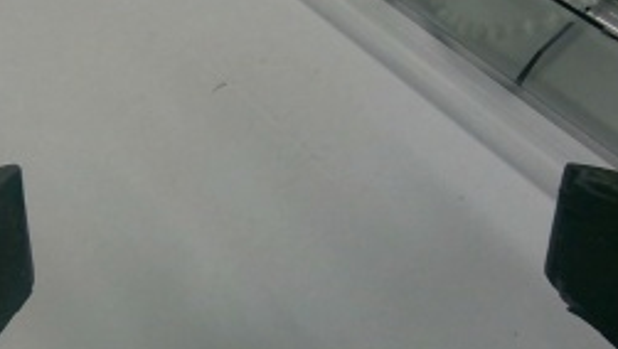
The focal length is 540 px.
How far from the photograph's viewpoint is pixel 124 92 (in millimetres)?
183

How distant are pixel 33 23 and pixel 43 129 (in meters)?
0.050

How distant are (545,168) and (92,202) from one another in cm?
14.9

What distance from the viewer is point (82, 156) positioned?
17.0 centimetres

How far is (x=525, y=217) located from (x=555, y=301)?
1.04 inches

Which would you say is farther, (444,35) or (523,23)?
(444,35)

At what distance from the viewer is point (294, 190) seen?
17.4cm

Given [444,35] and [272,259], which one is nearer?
[272,259]

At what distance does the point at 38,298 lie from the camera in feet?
0.487

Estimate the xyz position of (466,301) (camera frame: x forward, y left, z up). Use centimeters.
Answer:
(16.5, -4.5, -3.7)

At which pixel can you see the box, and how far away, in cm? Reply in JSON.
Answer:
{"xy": [606, 89], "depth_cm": 17.6}

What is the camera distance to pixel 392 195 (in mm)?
177

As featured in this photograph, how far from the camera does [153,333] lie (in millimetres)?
149

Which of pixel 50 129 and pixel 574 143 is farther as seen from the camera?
pixel 574 143

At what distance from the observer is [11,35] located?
188 mm

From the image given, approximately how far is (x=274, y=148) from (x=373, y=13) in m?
0.073

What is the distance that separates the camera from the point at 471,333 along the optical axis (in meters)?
0.161

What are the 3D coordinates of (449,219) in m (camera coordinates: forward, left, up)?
(0.176, -0.043, -0.014)
